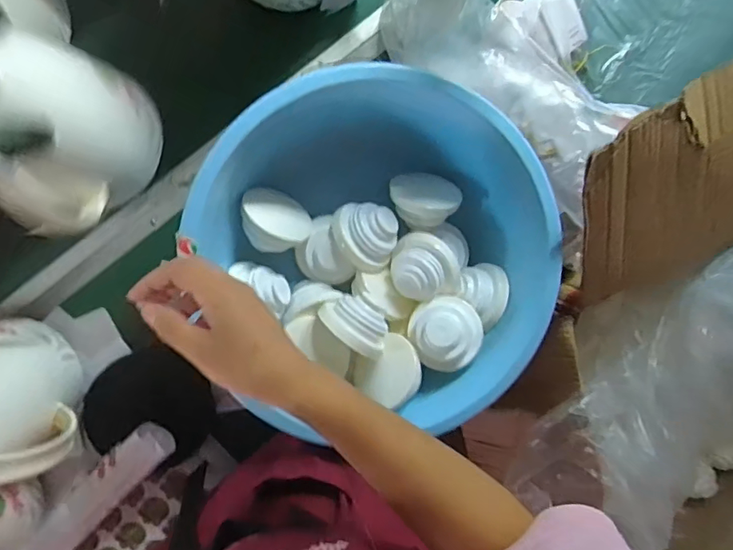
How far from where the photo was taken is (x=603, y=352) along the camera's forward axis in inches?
27.31

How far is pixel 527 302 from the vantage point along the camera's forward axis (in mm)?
554

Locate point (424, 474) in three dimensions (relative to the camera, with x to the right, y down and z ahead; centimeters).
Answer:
(4.0, 13.8, 36.3)

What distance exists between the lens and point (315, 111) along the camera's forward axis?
50.7 centimetres

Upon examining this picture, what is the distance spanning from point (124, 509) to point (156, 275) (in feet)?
1.372

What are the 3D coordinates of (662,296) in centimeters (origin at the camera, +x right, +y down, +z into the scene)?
(38.3, 2.9, 67.7)

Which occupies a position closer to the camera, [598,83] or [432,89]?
[432,89]

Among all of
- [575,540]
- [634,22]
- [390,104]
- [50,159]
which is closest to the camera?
[575,540]

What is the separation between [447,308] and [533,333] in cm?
9.2

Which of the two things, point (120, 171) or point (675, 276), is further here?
point (675, 276)

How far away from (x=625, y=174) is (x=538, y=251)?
0.109m

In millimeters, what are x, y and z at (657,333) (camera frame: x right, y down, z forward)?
(379, 77, 681)

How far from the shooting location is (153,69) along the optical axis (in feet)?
2.056

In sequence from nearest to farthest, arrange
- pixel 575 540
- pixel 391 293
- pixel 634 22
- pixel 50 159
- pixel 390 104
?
1. pixel 575 540
2. pixel 50 159
3. pixel 390 104
4. pixel 391 293
5. pixel 634 22

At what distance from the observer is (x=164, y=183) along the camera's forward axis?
59.8 cm

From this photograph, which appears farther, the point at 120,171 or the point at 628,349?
the point at 628,349

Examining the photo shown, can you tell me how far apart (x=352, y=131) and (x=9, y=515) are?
1.815 feet

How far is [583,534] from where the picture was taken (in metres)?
0.343

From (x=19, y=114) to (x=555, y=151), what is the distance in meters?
0.532

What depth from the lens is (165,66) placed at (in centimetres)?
63.8

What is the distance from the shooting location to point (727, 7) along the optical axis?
0.654 meters

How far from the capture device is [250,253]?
0.594 metres

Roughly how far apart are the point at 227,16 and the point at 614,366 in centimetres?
65.2
